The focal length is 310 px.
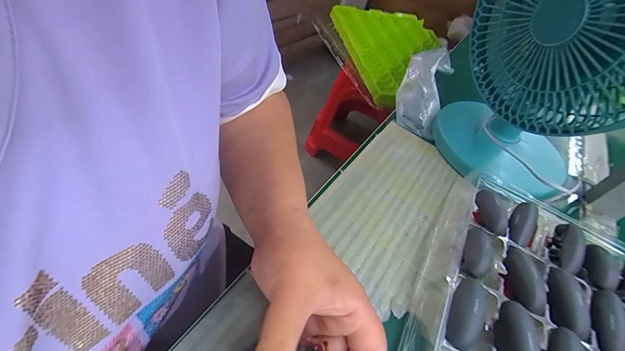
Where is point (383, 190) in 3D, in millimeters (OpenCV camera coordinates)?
(89, 19, 392)

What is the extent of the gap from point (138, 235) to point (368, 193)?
0.876 ft

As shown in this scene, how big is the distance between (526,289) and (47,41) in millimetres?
392

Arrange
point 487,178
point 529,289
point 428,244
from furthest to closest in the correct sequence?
point 487,178
point 428,244
point 529,289

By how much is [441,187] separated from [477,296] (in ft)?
0.537

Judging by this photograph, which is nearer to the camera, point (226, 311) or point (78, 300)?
point (78, 300)

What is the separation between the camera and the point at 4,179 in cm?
13.2

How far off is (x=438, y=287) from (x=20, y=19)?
1.178 feet

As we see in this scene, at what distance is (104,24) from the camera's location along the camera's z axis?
14.2cm

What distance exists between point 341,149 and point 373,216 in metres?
0.938

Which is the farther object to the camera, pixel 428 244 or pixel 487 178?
pixel 487 178

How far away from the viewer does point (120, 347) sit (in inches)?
8.15

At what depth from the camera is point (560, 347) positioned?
0.263 meters

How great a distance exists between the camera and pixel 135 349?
0.796 feet

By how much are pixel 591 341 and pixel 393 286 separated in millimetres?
174

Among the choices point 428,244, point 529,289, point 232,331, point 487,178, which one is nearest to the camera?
point 232,331

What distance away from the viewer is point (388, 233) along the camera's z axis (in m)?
0.351

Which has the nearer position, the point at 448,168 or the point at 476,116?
the point at 448,168

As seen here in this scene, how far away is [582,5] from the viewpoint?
293 millimetres

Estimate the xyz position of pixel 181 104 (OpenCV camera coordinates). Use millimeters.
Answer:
(-78, -42, 184)

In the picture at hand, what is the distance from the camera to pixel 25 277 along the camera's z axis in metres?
0.141

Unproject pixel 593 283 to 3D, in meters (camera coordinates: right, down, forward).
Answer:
(0.290, 0.112, 0.320)

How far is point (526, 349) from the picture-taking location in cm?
25.6
